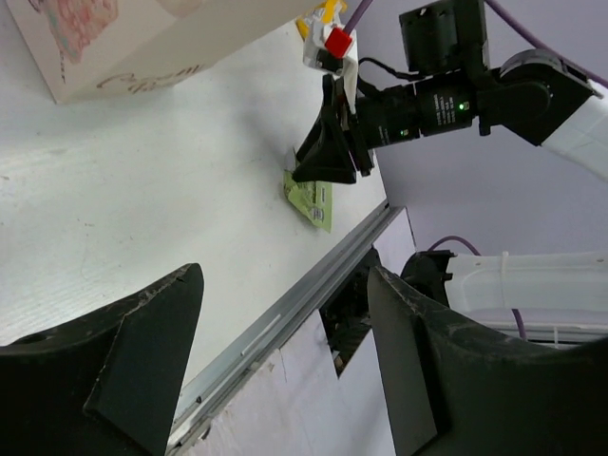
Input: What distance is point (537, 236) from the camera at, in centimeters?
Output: Depth: 68.1 centimeters.
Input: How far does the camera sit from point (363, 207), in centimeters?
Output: I'd say 64.3 centimeters.
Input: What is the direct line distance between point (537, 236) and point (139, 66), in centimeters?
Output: ~71.0 centimeters
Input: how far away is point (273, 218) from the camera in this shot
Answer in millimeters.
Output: Around 439 millimeters.
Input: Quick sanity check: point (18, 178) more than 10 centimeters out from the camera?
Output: yes
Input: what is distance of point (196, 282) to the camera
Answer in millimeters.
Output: About 143 millimeters from the camera.
